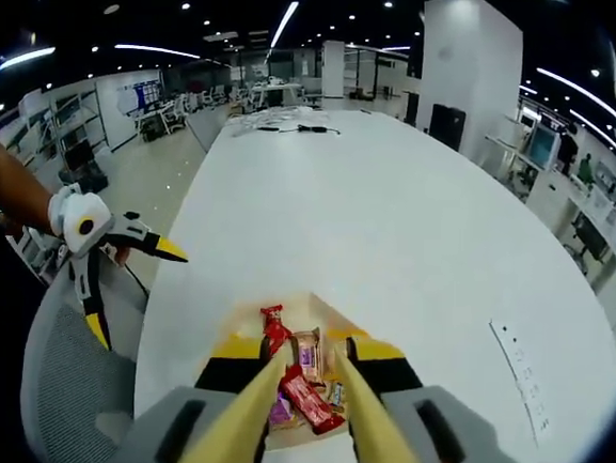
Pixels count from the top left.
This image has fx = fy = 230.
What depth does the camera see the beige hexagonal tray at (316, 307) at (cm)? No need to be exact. 30 centimeters
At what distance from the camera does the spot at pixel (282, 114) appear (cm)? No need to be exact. 126 centimeters
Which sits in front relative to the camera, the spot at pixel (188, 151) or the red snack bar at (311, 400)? the red snack bar at (311, 400)
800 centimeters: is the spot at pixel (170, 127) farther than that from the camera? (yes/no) no
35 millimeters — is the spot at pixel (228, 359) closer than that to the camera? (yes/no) no
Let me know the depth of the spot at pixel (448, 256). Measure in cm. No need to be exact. 39 centimeters
